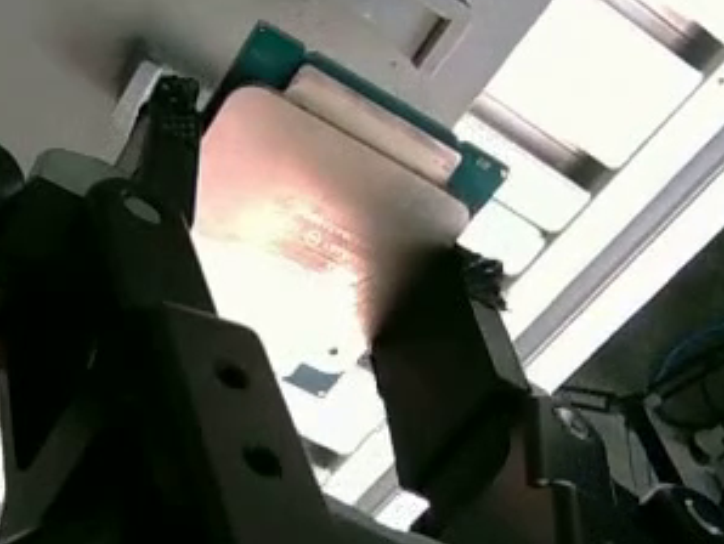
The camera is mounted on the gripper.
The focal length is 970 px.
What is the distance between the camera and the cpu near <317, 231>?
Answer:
Around 14.7 centimetres.
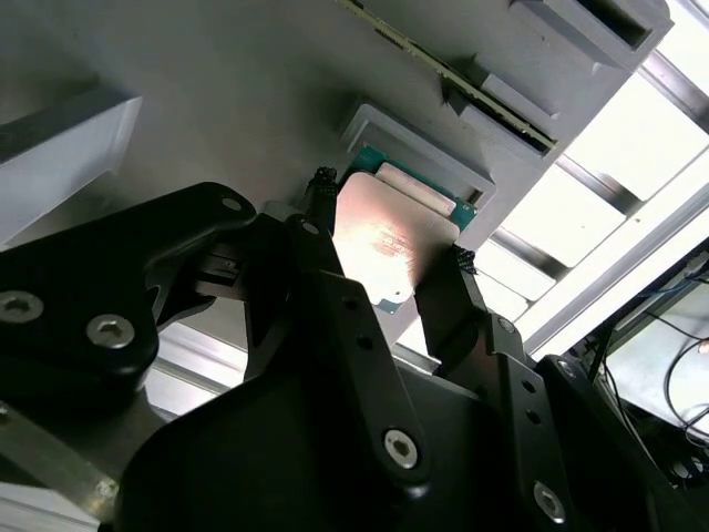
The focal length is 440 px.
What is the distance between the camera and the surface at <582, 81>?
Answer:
Around 14.7 centimetres.
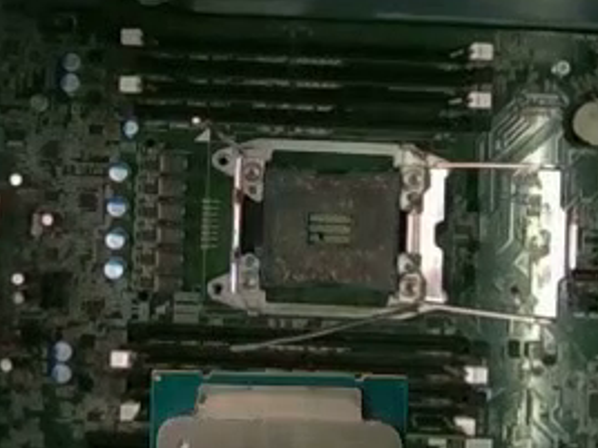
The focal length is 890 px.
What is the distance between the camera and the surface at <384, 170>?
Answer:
Around 38.7 centimetres.
